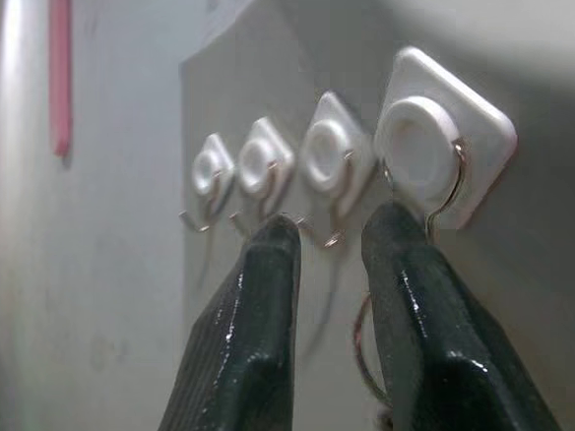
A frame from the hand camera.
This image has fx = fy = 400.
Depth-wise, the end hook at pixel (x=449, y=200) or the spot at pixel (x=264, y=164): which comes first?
end hook at pixel (x=449, y=200)
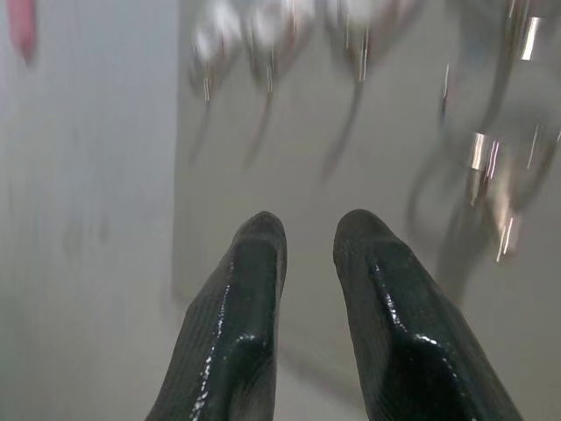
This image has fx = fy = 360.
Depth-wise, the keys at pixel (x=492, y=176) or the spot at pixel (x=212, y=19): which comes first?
keys at pixel (x=492, y=176)
